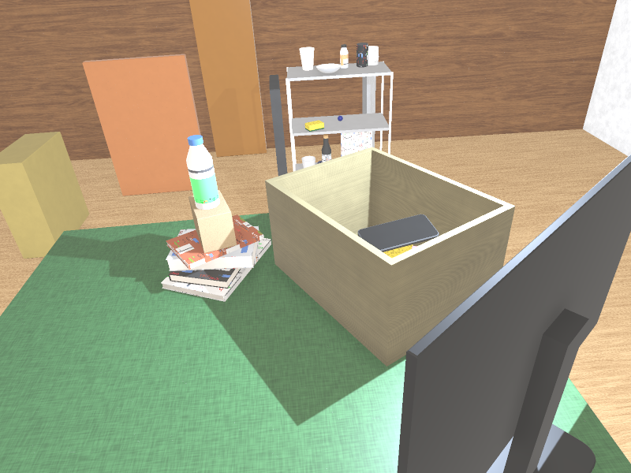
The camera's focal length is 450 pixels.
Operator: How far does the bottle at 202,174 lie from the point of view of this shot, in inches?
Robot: 37.4
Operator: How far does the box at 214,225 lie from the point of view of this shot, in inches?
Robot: 38.6
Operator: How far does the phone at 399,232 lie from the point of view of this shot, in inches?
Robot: 36.5
